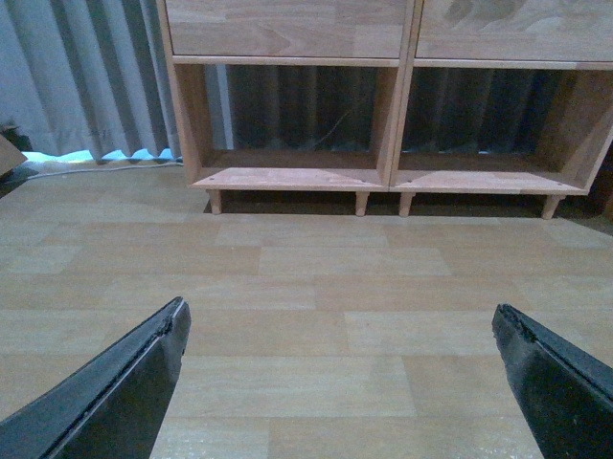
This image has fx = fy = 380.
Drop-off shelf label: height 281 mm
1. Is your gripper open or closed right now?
It is open.
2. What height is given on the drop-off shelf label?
281 mm
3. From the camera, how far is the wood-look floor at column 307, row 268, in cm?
96.4 cm.
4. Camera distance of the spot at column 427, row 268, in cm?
97.5 cm.
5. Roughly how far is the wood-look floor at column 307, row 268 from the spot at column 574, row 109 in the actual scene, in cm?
102.0 cm.
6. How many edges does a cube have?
A cube has twelve edges.
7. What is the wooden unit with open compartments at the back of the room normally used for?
It is normally used for storing or displaying things.
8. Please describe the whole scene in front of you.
I see a wide stretch of pale wood-look floor with a low wooden shelf unit standing on short legs at the back. Grey-blue curtains hang behind it, and a thin cable runs along the floor on the left. Two dark gripper fingers reach in from the bottom corners.
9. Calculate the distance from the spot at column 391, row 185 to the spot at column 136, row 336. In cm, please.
114.5 cm.
